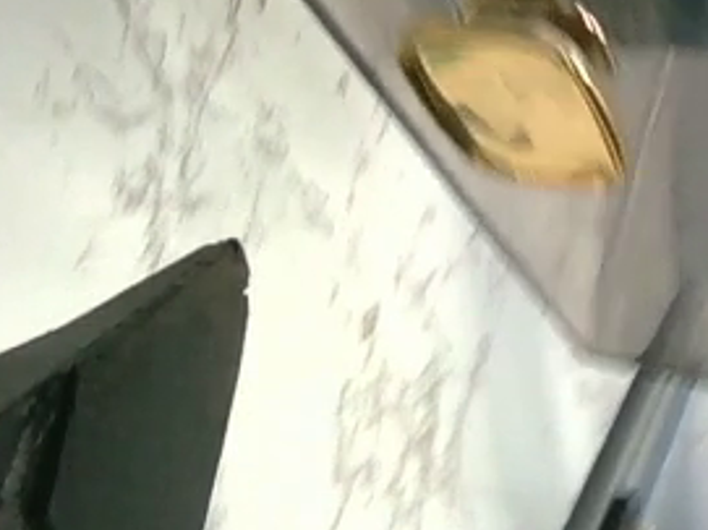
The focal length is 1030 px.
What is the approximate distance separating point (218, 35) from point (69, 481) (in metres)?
0.185

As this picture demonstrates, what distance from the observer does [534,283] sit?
0.476 metres

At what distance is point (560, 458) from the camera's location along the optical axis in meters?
0.537

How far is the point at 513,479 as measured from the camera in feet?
1.589

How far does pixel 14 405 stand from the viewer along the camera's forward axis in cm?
9.5

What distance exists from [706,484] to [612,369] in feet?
1.044

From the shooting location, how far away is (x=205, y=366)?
0.446 ft

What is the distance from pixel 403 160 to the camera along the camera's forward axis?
1.167 ft

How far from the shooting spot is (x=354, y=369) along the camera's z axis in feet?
1.141

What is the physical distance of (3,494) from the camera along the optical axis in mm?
88

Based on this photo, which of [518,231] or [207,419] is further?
[518,231]

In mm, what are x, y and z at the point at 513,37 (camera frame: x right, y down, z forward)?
(20, -28, 123)

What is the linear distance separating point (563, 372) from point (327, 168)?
251mm

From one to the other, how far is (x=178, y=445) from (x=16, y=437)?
40 millimetres

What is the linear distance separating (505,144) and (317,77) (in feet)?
0.567

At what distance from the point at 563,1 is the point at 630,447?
0.558 m

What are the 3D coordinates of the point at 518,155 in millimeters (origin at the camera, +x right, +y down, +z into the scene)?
(23, -15, 141)

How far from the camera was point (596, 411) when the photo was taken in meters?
0.582

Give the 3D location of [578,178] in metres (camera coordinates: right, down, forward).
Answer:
(0.032, -0.012, 0.144)
